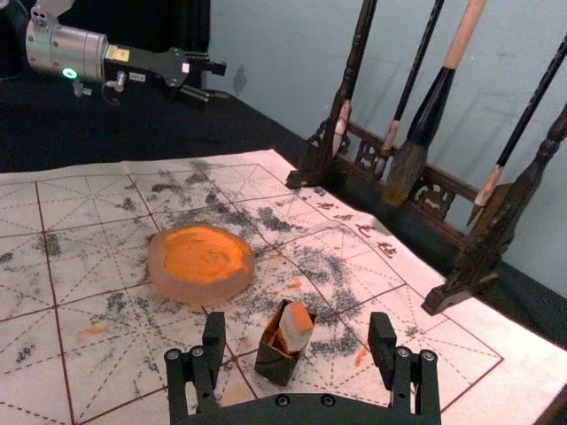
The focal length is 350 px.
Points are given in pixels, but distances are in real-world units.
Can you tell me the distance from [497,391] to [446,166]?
301 mm

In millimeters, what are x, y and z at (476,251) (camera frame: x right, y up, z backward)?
(171, -35, -304)

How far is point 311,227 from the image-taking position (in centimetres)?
41.0

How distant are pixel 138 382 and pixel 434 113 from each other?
12.91 inches

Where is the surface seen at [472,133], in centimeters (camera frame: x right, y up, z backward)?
(24.3, 10.1, -44.0)

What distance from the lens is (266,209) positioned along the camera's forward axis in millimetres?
435

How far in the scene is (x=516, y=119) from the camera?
0.398 m

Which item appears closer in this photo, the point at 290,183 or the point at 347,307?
the point at 347,307

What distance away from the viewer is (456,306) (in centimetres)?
33.5

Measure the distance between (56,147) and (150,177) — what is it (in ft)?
0.484

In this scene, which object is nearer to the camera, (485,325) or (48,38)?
(485,325)

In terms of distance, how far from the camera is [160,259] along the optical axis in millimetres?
298

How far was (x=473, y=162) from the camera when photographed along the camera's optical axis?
1.458 feet

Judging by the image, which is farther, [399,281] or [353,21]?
[353,21]

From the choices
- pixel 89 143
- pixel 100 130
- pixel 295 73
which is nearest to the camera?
pixel 89 143

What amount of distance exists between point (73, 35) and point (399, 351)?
0.451m

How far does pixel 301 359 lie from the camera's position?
0.835 ft

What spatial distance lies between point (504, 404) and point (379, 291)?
0.407 ft

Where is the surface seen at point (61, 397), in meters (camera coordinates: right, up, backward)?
(-0.128, -0.108, -0.202)

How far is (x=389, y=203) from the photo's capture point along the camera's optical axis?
14.93 inches

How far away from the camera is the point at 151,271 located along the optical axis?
0.289 metres

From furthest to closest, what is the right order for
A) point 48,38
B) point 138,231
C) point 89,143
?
point 89,143 → point 48,38 → point 138,231

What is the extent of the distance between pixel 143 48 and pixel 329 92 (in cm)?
60.2
